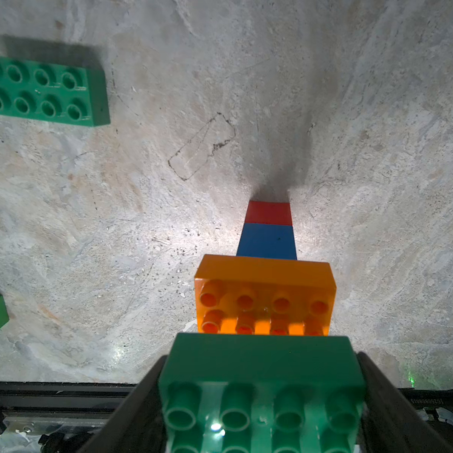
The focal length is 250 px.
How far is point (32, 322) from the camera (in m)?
0.261
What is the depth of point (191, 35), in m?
0.158
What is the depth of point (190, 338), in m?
0.089
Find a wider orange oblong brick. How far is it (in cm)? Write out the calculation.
Pixel: (265, 295)
Edge pixels: (195, 293), (334, 298)
Apparent span = √((334 - 195)² + (298 - 293)²) = 139 px
True span ≈ 6.3 cm
Distance = focal length · true span / apparent span = 250 · 6.3 / 139 = 11.3 cm
